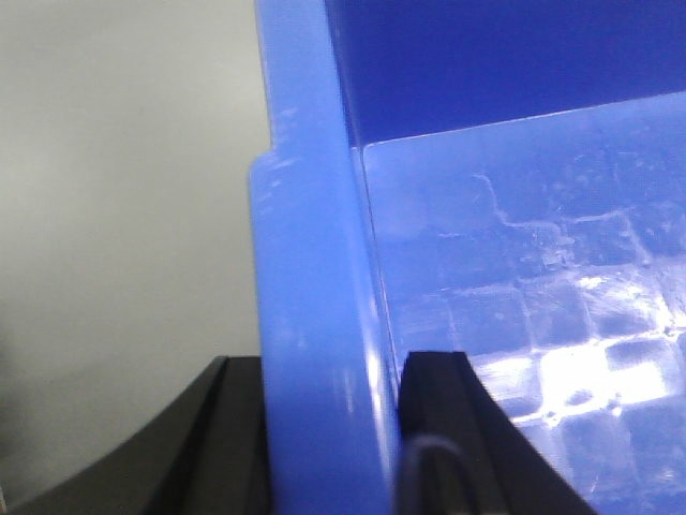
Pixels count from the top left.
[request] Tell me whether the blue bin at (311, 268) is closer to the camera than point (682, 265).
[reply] Yes.
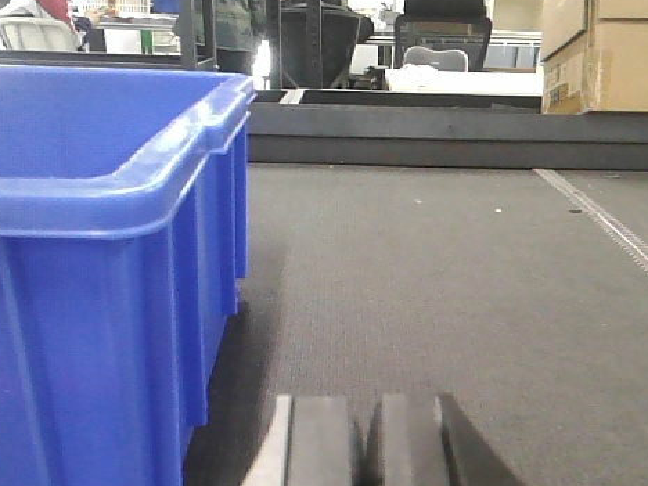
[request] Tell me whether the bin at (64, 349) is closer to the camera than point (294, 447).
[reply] No.
